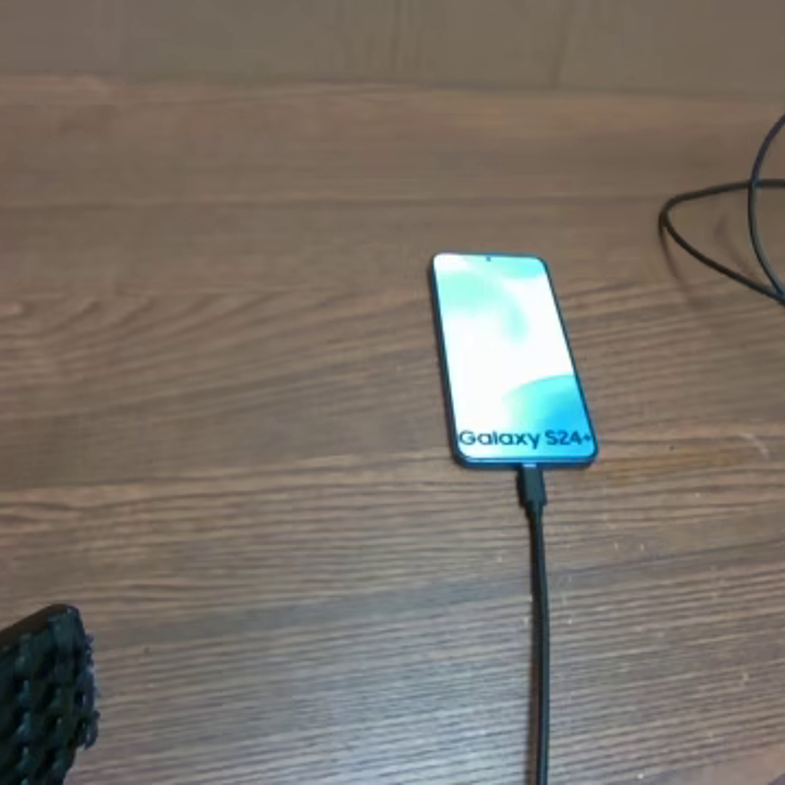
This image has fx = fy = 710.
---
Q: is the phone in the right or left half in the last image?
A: right
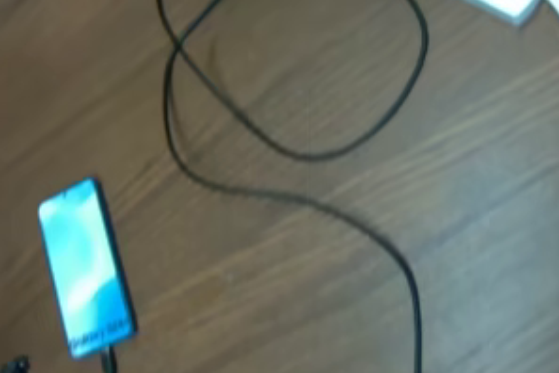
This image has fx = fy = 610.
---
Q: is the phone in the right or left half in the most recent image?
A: left
